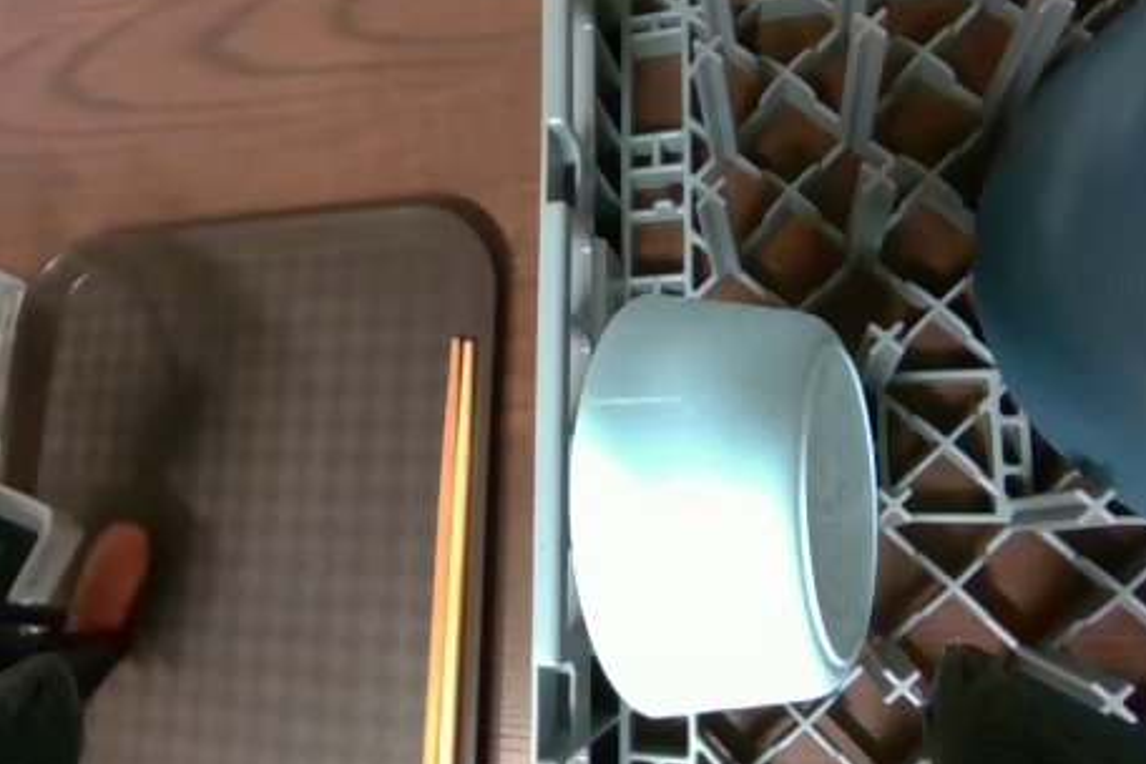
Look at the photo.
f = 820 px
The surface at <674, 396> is 17.2 cm above the table.
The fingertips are 26.5 cm off the table.
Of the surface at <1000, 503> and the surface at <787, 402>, the surface at <1000, 503> is lower.
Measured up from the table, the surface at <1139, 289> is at 10.3 cm.
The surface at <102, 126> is 0.0 cm above the table.
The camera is 35.9 cm above the table.
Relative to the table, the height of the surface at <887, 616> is 0.0 cm.
